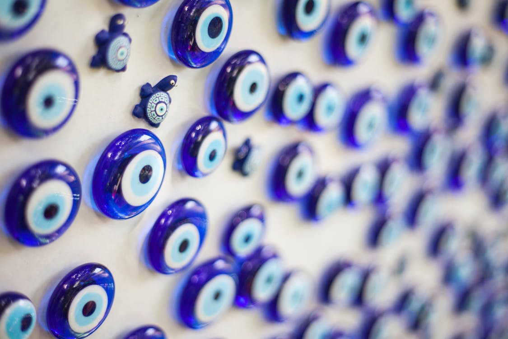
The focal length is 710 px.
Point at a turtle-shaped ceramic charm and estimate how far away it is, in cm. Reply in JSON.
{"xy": [113, 45], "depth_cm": 36.6}
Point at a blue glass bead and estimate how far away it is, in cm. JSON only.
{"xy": [128, 174], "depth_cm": 38.4}
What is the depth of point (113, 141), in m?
0.384
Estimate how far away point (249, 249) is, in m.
0.491
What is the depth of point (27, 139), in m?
0.358
